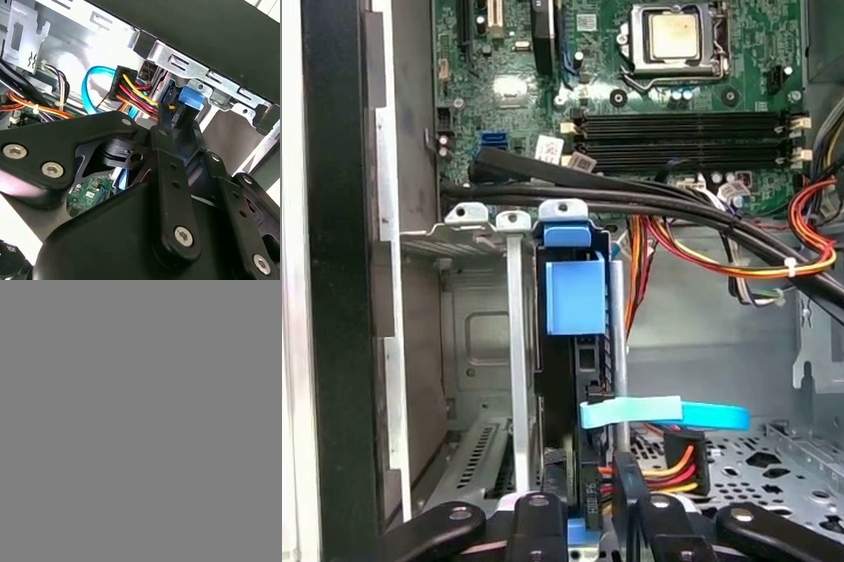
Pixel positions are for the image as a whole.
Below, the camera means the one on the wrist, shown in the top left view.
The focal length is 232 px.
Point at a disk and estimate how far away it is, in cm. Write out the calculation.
Location: (189, 96)
Endpoints: (180, 92), (202, 103)
Size in the image = sqrt((202 - 180)**2 + (103 - 92)**2) = 25 px
Actual size ~ 1.6 cm
Depth = focal length * actual size / size in the image = 232 * 1.6 / 25 = 14.8 cm
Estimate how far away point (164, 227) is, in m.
0.066
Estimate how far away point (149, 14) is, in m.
0.116
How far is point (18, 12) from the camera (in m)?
0.218
